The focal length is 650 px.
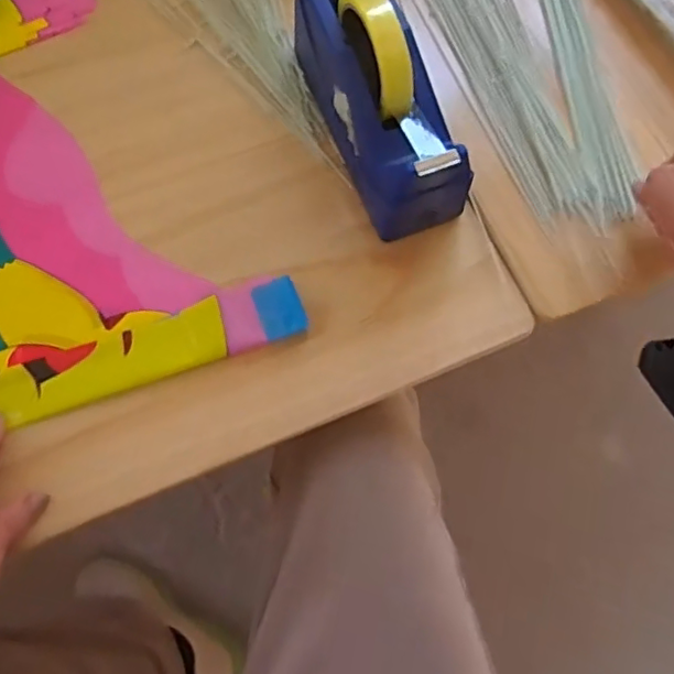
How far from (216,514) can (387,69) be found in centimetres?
71.0

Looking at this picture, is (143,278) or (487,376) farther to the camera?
(487,376)

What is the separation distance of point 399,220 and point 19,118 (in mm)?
344

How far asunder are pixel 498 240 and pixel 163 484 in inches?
12.20

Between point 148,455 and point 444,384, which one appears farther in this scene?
point 444,384

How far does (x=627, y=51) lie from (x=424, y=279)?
0.996ft

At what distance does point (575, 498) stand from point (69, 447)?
2.433ft

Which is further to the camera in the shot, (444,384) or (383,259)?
(444,384)

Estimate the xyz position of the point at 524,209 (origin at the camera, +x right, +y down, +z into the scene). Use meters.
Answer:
(0.148, -0.103, 0.514)

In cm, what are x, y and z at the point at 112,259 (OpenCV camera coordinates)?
(-18.0, -6.3, 50.5)

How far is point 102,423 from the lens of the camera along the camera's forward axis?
474mm

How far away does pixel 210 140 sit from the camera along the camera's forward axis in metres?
0.528

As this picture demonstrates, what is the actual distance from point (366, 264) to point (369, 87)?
0.138m

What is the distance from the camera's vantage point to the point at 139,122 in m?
0.530

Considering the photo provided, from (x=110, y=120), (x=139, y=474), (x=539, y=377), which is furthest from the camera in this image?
(x=539, y=377)

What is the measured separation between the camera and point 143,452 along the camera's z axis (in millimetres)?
474

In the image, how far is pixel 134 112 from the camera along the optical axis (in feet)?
1.745

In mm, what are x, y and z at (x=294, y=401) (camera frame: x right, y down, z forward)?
(-32, 44, 483)

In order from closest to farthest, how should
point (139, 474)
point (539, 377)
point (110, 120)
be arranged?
point (139, 474), point (110, 120), point (539, 377)

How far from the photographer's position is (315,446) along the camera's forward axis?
0.513m

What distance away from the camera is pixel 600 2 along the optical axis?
0.579 meters

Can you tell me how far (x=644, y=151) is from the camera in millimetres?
548

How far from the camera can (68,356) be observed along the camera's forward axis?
1.583ft
